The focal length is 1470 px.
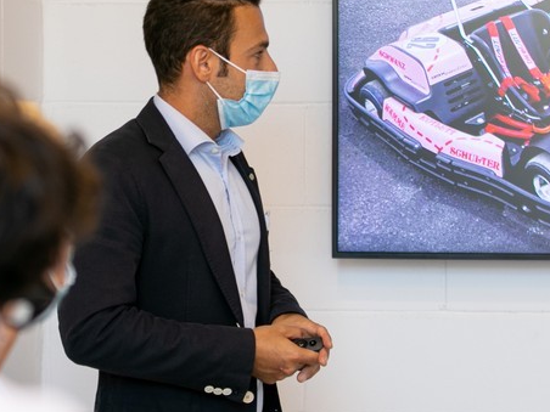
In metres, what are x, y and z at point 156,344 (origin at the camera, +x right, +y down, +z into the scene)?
(-0.19, 0.22, 2.37)

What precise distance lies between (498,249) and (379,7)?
598mm

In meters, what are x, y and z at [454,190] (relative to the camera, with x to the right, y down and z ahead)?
(0.40, -0.04, 3.29)

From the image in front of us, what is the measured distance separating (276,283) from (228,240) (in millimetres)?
274

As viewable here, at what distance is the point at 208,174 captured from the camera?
105 inches

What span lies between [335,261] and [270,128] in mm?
339

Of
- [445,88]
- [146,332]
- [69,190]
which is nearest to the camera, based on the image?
[69,190]

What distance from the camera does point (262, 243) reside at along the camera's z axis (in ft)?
8.93

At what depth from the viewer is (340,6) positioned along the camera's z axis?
10.7ft

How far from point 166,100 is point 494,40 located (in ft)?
3.01

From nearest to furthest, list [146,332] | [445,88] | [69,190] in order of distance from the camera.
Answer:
[69,190] < [146,332] < [445,88]

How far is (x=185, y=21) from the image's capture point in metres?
2.69

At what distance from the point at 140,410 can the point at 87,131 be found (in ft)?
3.47

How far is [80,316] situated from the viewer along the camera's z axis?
2.36m

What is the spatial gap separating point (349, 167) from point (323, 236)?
181 mm

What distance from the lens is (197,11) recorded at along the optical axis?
2695 mm

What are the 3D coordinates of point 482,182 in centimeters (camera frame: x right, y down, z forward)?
(46, -5, 328)

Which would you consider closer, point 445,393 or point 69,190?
point 69,190

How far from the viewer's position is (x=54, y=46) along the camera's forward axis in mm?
3392

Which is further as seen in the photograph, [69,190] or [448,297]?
[448,297]

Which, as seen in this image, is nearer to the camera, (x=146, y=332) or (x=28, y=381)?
(x=146, y=332)

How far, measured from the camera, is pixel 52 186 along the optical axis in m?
1.00

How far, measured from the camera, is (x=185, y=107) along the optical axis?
2.68 meters
